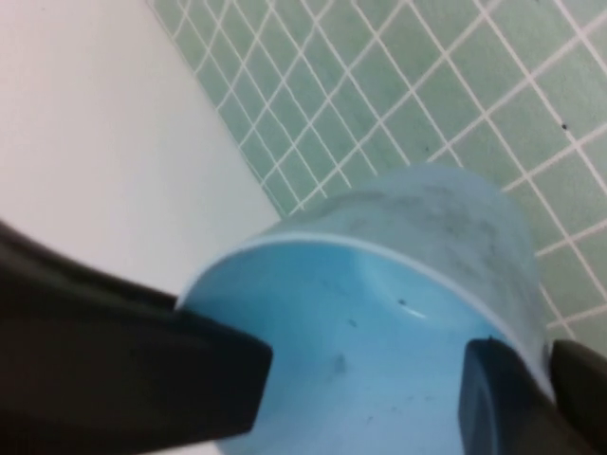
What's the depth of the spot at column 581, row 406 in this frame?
8.7 centimetres
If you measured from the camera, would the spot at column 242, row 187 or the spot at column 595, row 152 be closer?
the spot at column 595, row 152
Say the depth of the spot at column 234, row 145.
63.6 centimetres
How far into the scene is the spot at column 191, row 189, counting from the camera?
59.7 centimetres
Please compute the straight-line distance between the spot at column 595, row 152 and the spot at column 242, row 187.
34.8 centimetres
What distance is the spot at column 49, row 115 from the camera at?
58.3 centimetres
